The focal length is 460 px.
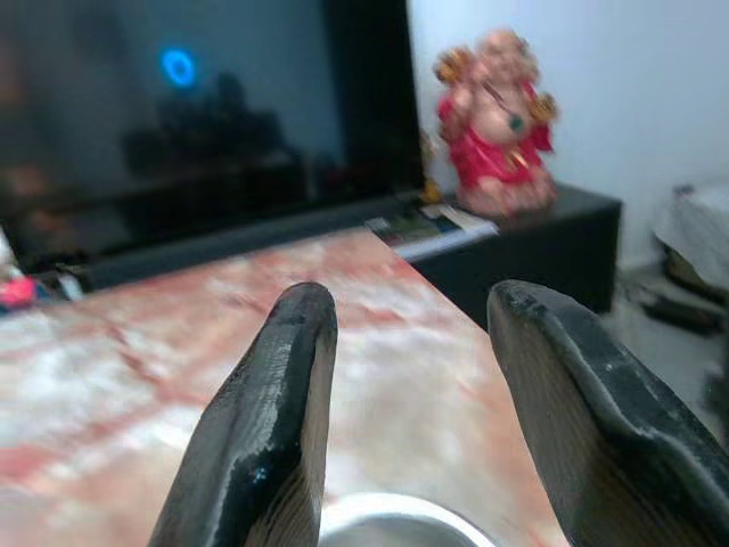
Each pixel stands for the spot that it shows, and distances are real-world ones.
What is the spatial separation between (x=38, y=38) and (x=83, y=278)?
0.498 m

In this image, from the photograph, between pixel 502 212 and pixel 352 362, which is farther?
pixel 502 212

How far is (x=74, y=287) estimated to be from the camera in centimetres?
104.0

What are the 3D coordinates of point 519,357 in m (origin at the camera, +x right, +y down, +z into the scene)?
(0.029, 0.017, 0.085)

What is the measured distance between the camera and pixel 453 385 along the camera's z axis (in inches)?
13.48

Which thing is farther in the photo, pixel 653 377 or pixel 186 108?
pixel 186 108

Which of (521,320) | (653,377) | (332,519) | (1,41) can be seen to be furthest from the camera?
(1,41)

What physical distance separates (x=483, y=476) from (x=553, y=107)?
45.29 inches

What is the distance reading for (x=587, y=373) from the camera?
0.063m

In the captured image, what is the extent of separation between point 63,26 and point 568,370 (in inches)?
43.29

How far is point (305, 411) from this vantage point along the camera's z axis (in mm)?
61

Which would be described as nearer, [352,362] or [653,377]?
[653,377]

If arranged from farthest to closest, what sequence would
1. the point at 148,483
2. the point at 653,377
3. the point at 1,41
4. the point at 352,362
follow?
the point at 1,41 → the point at 352,362 → the point at 148,483 → the point at 653,377

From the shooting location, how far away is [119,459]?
331mm

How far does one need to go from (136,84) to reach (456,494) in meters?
0.991

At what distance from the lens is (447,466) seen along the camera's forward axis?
27.4 centimetres

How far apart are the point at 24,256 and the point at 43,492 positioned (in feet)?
3.029

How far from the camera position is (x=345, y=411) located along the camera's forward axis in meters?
0.337

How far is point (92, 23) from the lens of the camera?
2.852 ft

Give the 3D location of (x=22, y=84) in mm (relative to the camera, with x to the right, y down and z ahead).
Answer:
(-661, -354, 884)

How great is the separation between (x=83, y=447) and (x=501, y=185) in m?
1.047

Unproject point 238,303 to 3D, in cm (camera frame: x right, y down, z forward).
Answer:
(-15.0, 4.5, 55.3)

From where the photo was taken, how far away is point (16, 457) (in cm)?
35.5
